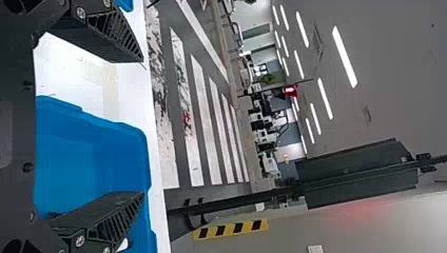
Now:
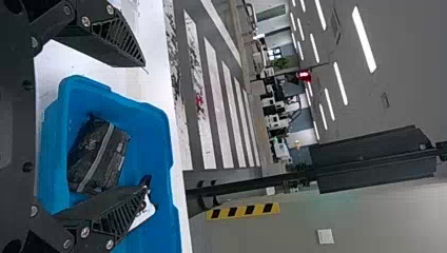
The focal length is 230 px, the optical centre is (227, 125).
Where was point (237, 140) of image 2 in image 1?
[225, 156]
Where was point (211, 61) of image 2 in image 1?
[198, 78]
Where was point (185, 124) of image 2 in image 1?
[171, 141]
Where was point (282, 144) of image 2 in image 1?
[270, 159]
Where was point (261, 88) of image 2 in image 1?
[249, 103]
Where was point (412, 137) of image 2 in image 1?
[393, 150]
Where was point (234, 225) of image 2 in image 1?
[223, 244]
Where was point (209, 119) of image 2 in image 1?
[196, 135]
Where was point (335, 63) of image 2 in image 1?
[319, 79]
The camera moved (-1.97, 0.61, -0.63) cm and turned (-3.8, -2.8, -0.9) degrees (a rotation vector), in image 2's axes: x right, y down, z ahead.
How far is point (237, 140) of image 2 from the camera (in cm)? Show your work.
In image 1: (225, 156)
Lens distortion: small
Without the rotation = (225, 156) rotated by (3.8, 2.8, 0.9) degrees = (236, 141)
Parallax in x = 236 - 237 = -1 px, too small to triangulate
Depth by eye ≈ 466.6 cm
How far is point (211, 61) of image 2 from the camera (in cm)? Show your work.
In image 1: (198, 78)
Lens distortion: small
Without the rotation = (198, 78) rotated by (3.8, 2.8, 0.9) degrees = (210, 62)
Parallax in x = 210 - 211 = -1 px, too small to triangulate
Depth by eye ≈ 400.6 cm
